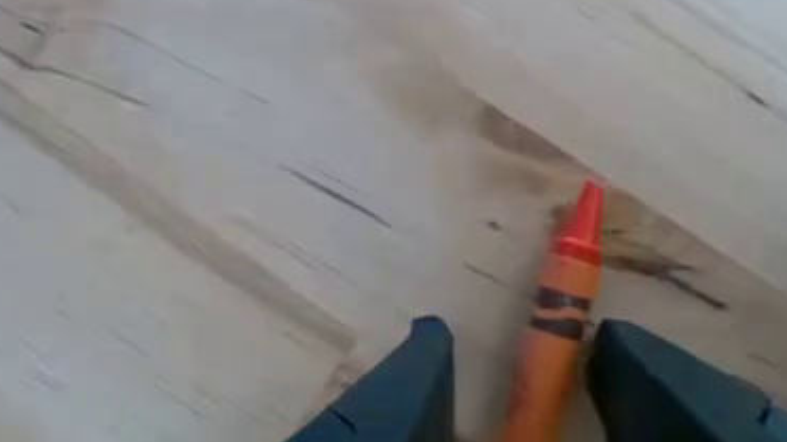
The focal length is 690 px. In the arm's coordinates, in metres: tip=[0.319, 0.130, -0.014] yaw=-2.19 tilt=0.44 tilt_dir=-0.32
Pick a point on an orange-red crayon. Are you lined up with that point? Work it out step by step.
Orange-red crayon: at (570, 282)
Going straight down, the gripper lands at: (539, 346)
Error right in the picture ~ 0.005 m
Error up in the picture ~ 0.011 m
Picture right, in the arm's axes = (cos(yaw), sin(yaw)) = (cos(-2.19), sin(-2.19)) = (-0.580, -0.814)
Picture up, in the arm's axes = (-sin(yaw), cos(yaw)) = (0.814, -0.580)
Move = error right * picture right + error up * picture up = 0.005 * (-0.580, -0.814) + 0.011 * (0.814, -0.580) = (0.006, -0.010) m
New position = tip + move = (0.319, 0.130) + (0.006, -0.010) = (0.325, 0.120) m
Length of the move = sqrt(0.006**2 + (-0.010)**2) = 0.012 m
Lined up (within 0.02 m)? 0.012 < 0.02, so yes
